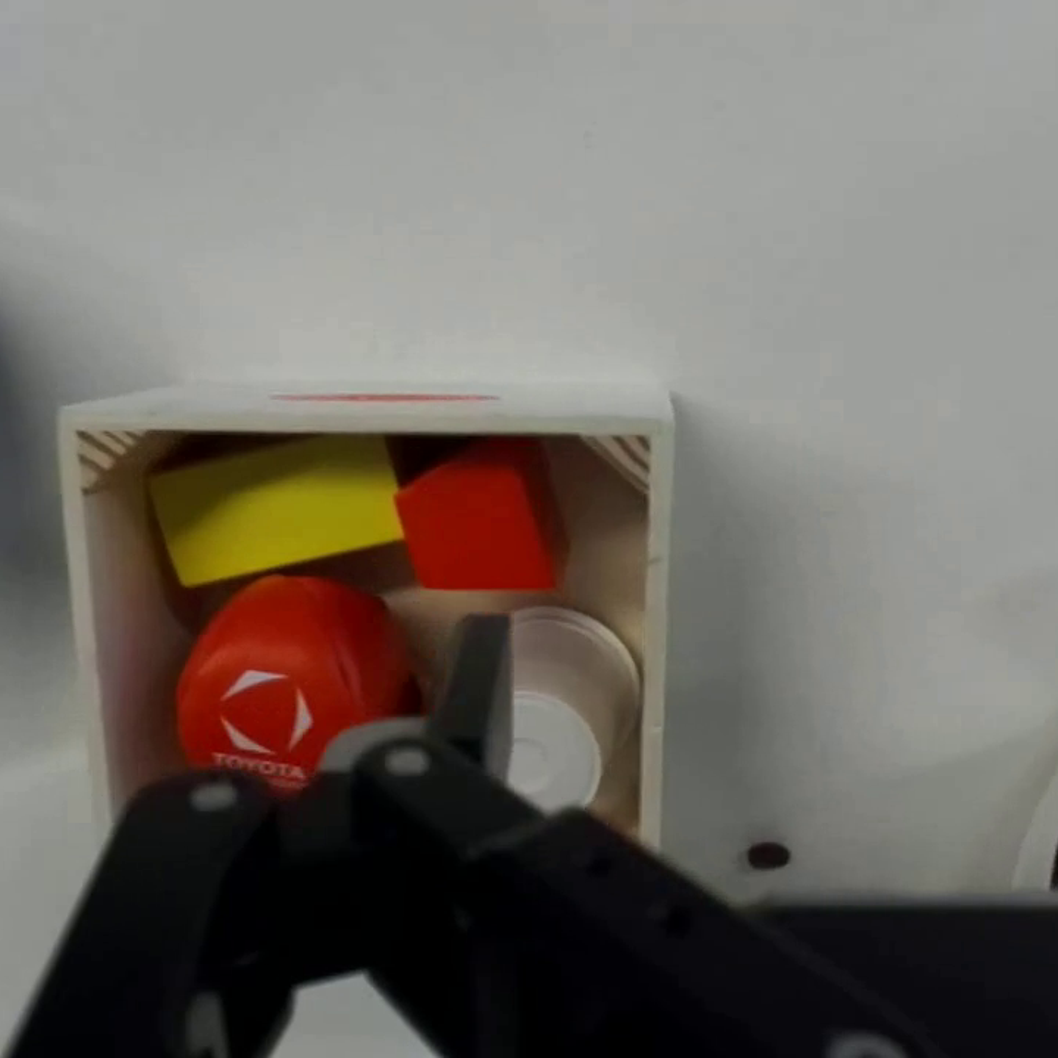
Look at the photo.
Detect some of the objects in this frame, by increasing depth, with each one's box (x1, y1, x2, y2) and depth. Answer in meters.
1. white box: [59, 384, 673, 846], 0.226 m
2. red ball: [176, 576, 420, 794], 0.243 m
3. red block: [395, 438, 567, 591], 0.249 m
4. clear plastic cup: [507, 607, 641, 811], 0.261 m
5. yellow block: [150, 435, 403, 586], 0.262 m

